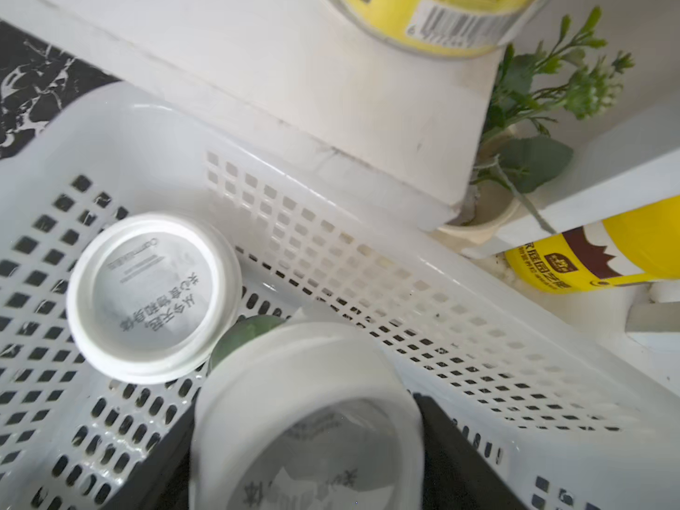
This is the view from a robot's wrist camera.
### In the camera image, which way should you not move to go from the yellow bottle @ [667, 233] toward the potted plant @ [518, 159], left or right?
Right

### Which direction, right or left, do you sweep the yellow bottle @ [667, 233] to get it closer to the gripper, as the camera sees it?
Left

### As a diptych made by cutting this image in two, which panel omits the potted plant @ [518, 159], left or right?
Left

